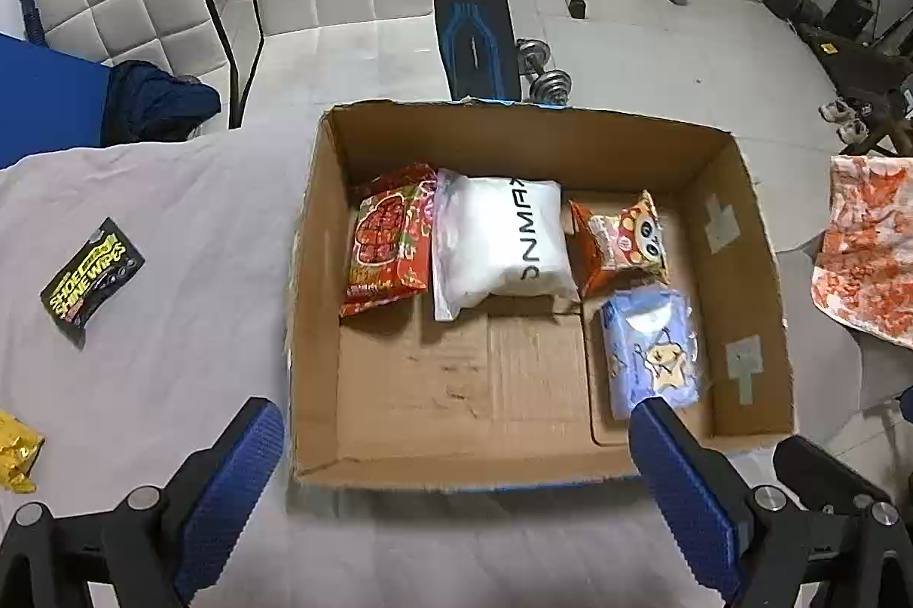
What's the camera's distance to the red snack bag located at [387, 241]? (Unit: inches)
13.3 in
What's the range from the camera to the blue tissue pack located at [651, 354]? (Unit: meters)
0.332 m
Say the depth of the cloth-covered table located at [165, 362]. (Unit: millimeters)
337 mm
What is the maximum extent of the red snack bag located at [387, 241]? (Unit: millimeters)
106 mm
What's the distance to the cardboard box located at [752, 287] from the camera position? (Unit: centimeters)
30.8 cm
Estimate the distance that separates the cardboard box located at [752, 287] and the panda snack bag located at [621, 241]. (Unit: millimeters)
115 mm
